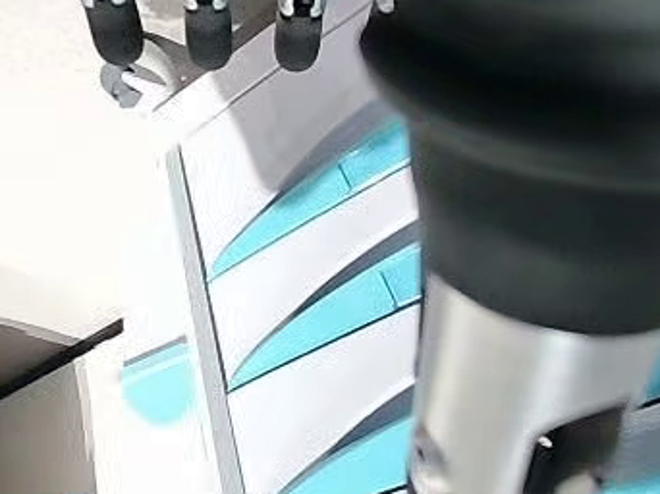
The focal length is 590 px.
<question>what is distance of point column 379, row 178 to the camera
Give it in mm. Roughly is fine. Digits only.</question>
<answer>533</answer>
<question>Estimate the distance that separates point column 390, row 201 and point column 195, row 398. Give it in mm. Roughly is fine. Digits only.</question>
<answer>303</answer>
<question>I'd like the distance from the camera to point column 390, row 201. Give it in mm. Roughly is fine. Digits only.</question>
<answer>516</answer>
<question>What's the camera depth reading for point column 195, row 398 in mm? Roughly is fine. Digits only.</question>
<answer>627</answer>
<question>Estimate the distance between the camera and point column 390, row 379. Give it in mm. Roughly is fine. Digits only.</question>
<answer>455</answer>
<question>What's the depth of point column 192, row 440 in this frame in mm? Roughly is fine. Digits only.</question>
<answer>613</answer>
